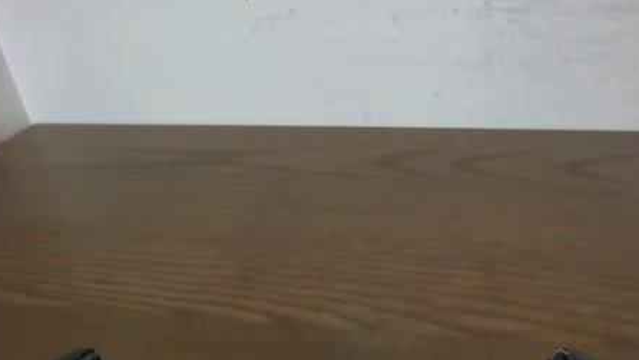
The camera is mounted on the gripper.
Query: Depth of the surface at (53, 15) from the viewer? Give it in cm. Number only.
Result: 62.3
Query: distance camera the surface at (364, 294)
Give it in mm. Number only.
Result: 339
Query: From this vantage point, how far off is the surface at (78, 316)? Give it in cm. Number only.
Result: 33.9
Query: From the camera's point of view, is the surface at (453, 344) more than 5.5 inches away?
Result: Yes.
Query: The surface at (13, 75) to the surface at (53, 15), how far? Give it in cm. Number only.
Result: 12.3
